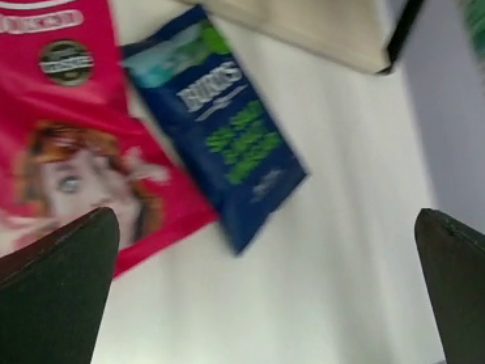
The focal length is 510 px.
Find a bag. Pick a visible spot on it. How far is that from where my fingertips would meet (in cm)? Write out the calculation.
Where the fingertips would meet: at (271, 227), depth ≈ 14.9 cm
Bag: at (192, 84), depth ≈ 41.7 cm
Forward = object depth - fingertip depth = 41.7 - 14.9 = 26.8 cm
Right of the fingertips ≈ -6.8 cm
Down from the fingertips ≈ -8.2 cm
Distance = sqrt(forward^2 + right^2 + down^2) = sqrt(26.8^2 + (-6.8)^2 + (-8.2)^2) = 28.8 cm
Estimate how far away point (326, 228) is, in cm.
53.9
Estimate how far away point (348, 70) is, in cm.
67.0
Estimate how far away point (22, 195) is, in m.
0.278
